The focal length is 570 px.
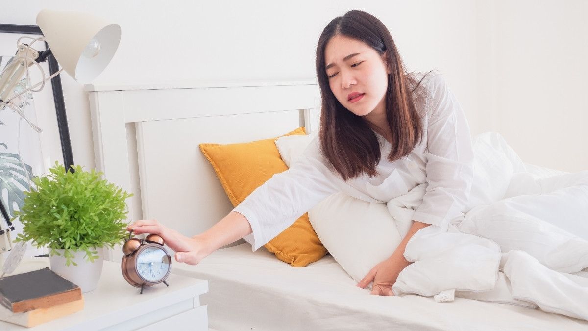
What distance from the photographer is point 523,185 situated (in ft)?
5.65

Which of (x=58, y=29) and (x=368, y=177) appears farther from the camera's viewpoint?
(x=368, y=177)

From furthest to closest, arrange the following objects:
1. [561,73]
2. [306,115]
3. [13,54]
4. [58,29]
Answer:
[561,73]
[306,115]
[13,54]
[58,29]

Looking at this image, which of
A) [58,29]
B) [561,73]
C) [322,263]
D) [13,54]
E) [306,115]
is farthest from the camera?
[561,73]

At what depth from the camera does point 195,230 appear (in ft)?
5.96

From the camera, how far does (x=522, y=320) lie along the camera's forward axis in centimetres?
111

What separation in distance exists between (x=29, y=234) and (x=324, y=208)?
2.94ft

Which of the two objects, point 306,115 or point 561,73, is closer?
point 306,115

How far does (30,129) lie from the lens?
1.46 m

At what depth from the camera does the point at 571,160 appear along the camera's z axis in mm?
3383

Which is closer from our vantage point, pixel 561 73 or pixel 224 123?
pixel 224 123

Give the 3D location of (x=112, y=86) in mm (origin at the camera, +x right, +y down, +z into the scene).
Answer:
(-505, -220, 1598)

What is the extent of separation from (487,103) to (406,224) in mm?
2333

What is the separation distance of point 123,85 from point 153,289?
0.72 meters

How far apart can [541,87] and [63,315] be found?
10.4 ft

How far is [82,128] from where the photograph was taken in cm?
160

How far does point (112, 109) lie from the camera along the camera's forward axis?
161 cm

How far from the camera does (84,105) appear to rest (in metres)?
1.61

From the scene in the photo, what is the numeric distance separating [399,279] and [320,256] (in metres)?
0.43

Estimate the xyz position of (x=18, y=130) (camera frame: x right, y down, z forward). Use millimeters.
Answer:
(-692, -87, 1437)

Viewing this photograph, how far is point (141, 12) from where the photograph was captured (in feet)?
5.68

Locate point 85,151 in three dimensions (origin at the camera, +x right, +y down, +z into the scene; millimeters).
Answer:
(-586, -40, 1605)

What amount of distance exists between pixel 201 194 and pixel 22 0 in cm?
75
